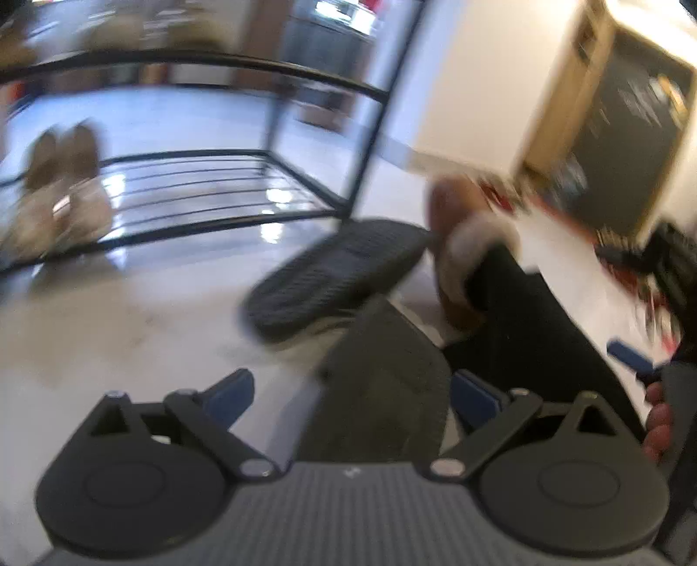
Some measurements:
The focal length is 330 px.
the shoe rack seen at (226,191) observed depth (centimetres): 58.5
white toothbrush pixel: no white toothbrush in view
